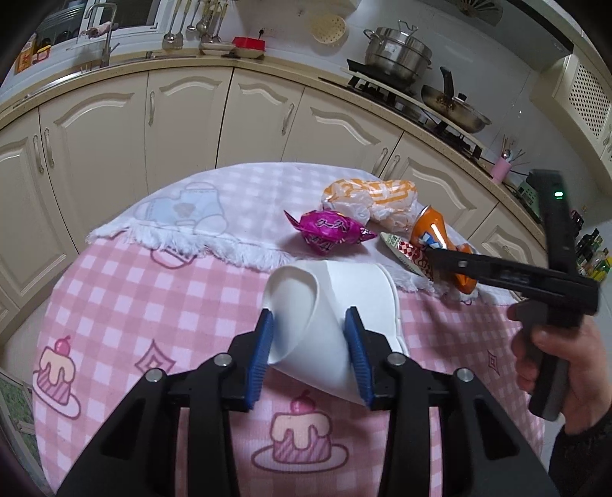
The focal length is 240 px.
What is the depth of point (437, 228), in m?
0.210
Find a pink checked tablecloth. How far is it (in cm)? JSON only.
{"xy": [133, 306], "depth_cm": 11.8}
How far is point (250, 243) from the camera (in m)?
0.184
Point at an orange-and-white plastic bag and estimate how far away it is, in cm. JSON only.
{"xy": [371, 200], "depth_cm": 22.5}
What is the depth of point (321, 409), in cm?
11.8
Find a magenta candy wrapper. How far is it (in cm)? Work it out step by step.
Pixel: (328, 231)
Edge pixels: (330, 211), (330, 251)
Apparent span = 251 - 211 = 40 px
Actual span ≈ 3.3 cm
Distance from the camera = focal length · actual span / apparent span = 240 · 3.3 / 40 = 19.8 cm
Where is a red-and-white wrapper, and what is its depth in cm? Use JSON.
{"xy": [407, 252], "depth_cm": 22.6}
